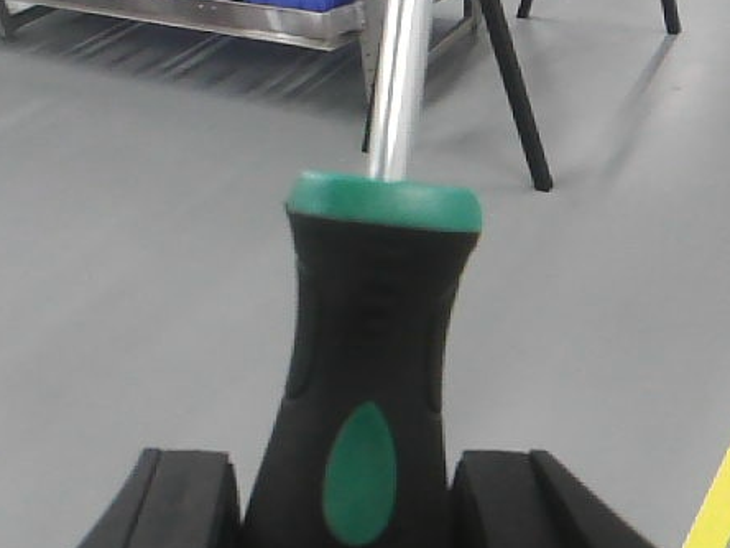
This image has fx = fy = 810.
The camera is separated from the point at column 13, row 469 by 1.57 m.
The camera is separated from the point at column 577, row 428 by 1.48 m.
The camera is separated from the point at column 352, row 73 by 2.78 m.
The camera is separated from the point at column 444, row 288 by 0.11 m.
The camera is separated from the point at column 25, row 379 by 1.77 m.
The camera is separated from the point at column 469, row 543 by 0.10 m.
